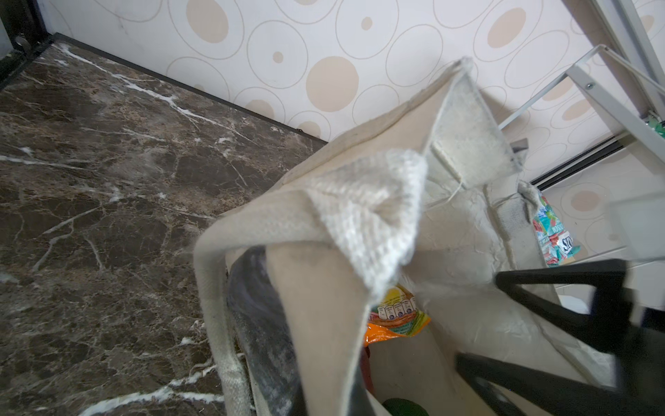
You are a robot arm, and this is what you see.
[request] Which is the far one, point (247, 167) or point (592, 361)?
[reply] point (247, 167)
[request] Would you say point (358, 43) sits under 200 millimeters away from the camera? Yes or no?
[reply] no
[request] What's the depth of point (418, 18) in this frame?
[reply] 384 millimeters
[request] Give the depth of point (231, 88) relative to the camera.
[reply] 437 millimeters
